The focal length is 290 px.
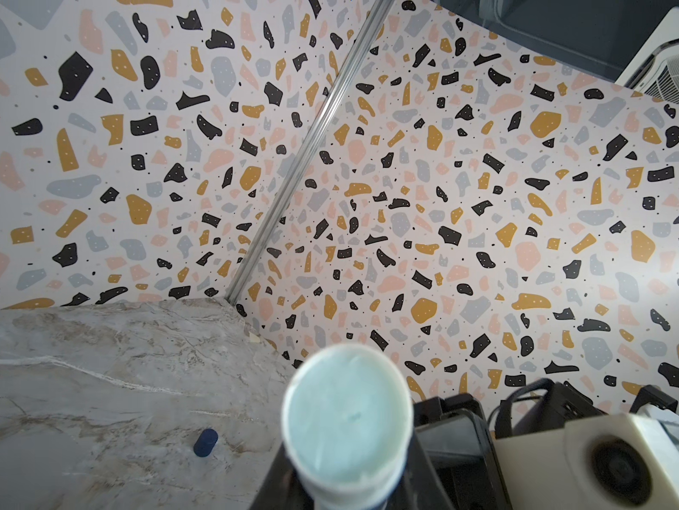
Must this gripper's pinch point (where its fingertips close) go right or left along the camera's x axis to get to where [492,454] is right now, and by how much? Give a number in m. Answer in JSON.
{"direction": "right", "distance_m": 0.076}

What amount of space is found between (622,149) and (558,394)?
0.666 metres

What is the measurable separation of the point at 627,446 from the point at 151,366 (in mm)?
602

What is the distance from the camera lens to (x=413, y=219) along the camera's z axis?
72.7cm

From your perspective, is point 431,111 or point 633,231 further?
point 431,111

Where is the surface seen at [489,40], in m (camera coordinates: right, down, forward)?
(0.368, -0.487, 0.699)

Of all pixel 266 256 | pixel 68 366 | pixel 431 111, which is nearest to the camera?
pixel 68 366

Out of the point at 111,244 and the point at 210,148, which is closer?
the point at 111,244

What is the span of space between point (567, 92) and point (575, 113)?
5.1 centimetres

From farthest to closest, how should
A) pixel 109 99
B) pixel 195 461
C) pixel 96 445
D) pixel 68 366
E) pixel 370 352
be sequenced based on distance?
1. pixel 109 99
2. pixel 68 366
3. pixel 195 461
4. pixel 96 445
5. pixel 370 352

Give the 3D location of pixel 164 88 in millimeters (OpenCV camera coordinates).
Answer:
(-287, -255, 499)

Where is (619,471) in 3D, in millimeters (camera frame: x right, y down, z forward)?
(104, 75, 96)

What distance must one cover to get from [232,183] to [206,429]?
1.590 feet

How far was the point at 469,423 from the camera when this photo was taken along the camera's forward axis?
0.473 ft

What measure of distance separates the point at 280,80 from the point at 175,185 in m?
0.311

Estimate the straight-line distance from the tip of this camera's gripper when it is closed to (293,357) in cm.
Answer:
76.0

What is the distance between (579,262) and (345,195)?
568mm

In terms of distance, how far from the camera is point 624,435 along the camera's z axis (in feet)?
0.322

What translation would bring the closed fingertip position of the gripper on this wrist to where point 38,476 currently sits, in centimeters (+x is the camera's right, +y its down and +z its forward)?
(-32.0, 16.2, 21.4)

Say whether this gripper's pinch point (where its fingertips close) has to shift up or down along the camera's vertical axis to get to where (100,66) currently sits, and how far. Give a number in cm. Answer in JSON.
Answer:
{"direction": "up", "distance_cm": 30.0}

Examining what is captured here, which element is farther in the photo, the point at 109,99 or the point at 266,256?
the point at 266,256

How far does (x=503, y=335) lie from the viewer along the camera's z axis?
2.052ft

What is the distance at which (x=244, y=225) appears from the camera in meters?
0.795

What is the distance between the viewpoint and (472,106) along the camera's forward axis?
70.1 cm

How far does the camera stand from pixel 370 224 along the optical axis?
76.4cm

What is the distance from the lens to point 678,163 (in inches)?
21.43

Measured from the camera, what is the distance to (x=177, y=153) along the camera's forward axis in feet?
1.862
